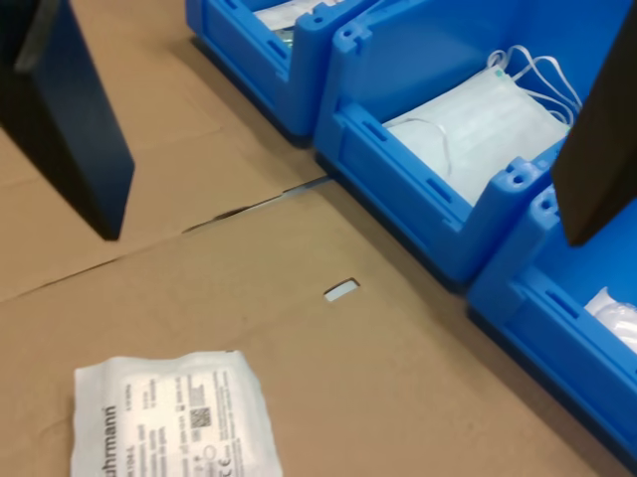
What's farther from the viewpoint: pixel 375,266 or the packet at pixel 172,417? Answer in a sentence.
Given pixel 375,266 and the packet at pixel 172,417, the farther one from the lens is pixel 375,266.
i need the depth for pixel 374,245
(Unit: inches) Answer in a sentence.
Pixel 374,245 lies at roughly 16.4 in from the camera.
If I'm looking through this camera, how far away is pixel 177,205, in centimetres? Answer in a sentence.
The depth of pixel 177,205 is 38.7 cm.
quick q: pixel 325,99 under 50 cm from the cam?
yes
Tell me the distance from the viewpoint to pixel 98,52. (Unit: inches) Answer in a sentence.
Pixel 98,52 has a depth from the camera of 18.3 in.
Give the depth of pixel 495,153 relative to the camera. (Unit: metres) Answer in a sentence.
Pixel 495,153 has a depth from the camera of 0.470 m.
